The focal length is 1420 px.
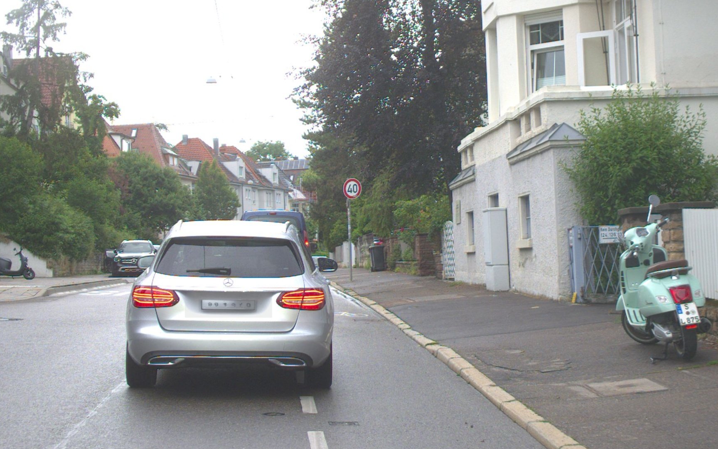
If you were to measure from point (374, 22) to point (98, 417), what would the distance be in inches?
995

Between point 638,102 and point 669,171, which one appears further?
point 638,102

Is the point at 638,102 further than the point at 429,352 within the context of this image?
Yes

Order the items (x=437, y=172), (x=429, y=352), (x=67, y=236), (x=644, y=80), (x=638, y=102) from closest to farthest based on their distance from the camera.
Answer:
(x=429, y=352)
(x=638, y=102)
(x=644, y=80)
(x=437, y=172)
(x=67, y=236)

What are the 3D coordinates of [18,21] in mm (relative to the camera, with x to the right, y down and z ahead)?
(-15690, -9275, 65564)

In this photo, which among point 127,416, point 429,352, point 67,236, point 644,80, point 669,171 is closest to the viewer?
point 127,416

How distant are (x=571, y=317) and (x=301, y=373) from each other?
7.70 metres

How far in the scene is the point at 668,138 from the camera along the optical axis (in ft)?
65.4

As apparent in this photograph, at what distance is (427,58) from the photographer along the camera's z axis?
110ft

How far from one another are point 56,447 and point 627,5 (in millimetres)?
16929

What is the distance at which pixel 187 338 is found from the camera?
36.6 ft

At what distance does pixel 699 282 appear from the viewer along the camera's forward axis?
12.5 m

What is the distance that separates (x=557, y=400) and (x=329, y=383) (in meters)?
1.81

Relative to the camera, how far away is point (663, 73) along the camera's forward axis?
2181cm

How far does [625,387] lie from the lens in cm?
1151

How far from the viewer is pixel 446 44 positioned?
33411mm

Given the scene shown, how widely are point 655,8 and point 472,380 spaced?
10876 millimetres

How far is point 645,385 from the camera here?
11.5m

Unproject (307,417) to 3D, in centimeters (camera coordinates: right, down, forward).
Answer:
(-40, 147, 1097)

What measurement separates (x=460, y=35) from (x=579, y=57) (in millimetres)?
8840

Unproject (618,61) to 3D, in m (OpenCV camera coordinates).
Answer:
(4.41, -2.75, 24.21)

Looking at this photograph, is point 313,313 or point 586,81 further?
point 586,81

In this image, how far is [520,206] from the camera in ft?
80.4
